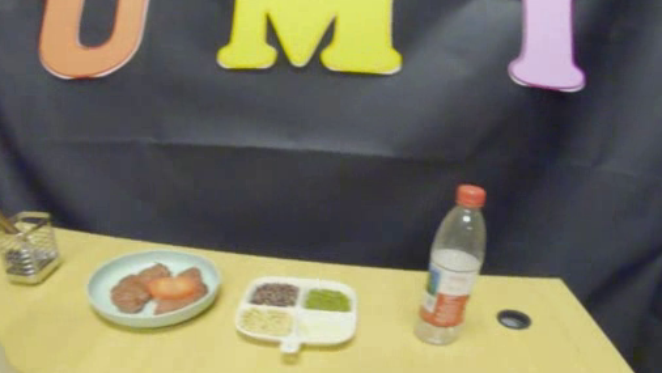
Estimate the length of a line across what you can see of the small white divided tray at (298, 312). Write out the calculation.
Physical size ≈ 16.5 cm
Opposite edges: (237, 312), (357, 318)
Size in the image = sqrt((357 - 237)^2 + (318 - 312)^2) = 120 px
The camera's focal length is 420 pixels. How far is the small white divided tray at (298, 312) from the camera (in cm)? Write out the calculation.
Depth = focal length * physical size / size in the image = 420 * 16.5 / 120 = 57.8 cm
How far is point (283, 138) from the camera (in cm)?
81.1
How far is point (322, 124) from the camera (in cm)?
80.6
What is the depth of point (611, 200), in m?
0.817
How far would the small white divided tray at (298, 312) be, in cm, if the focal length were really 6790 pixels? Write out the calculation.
Depth = focal length * physical size / size in the image = 6790 * 16.5 / 120 = 933.6 cm
